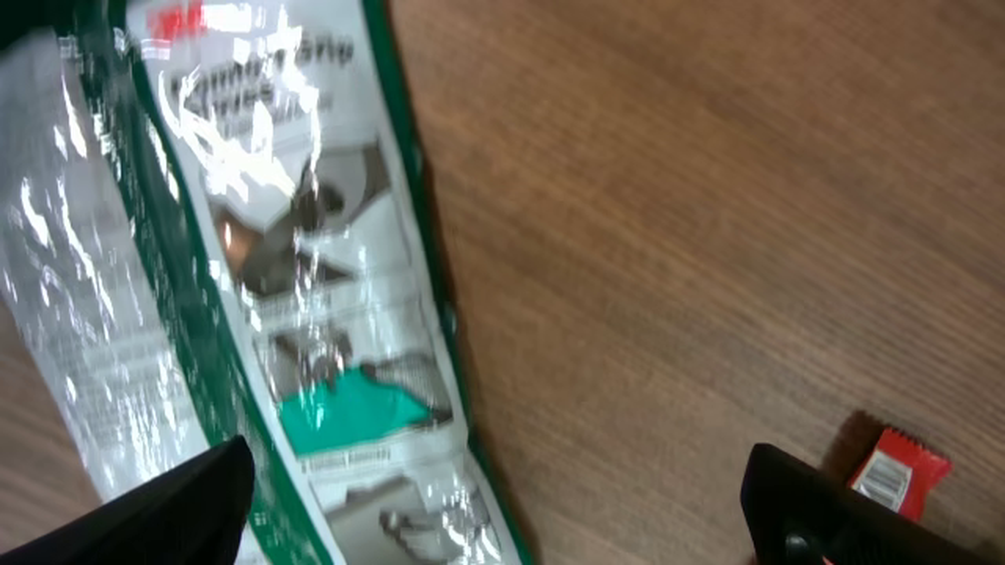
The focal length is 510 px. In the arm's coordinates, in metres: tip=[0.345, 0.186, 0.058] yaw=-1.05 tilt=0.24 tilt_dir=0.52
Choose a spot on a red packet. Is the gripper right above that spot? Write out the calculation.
Red packet: at (902, 471)
Where the gripper would land: (498, 350)
Gap right in the picture ≈ 0.125 m
Gap up in the picture ≈ -0.036 m
Picture right, in the arm's axes = (cos(yaw), sin(yaw)) = (cos(-1.05), sin(-1.05)) = (0.498, -0.867)
Picture up, in the arm's axes = (-sin(yaw), cos(yaw)) = (0.867, 0.498)
Move = gap right × picture right + gap up × picture up = 0.125 × (0.498, -0.867) + (-0.036) × (0.867, 0.498) = (0.031, -0.126) m
New position = tip + move = (0.345, 0.186) + (0.031, -0.126) = (0.376, 0.060) m
Length of the move = √(0.031² + (-0.126)²) = 0.130 m
Lined up (within 0.02 m)? 0.130 ≥ 0.02, so no
